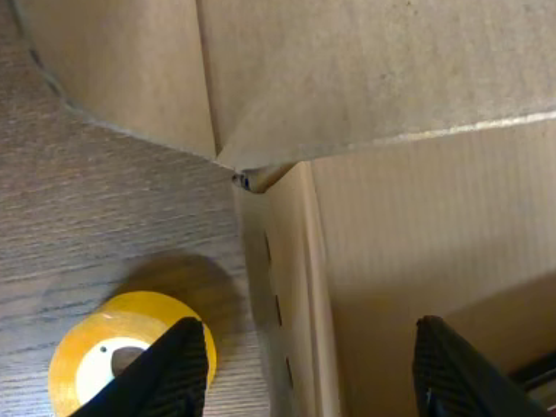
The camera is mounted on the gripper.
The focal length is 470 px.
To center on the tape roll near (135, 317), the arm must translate left.
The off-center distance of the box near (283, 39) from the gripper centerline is 0.004 m left.
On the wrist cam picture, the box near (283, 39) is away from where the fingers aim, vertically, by 0.059 m up.
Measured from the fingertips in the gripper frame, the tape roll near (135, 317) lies 0.060 m left, 0.042 m down and 0.051 m forward.
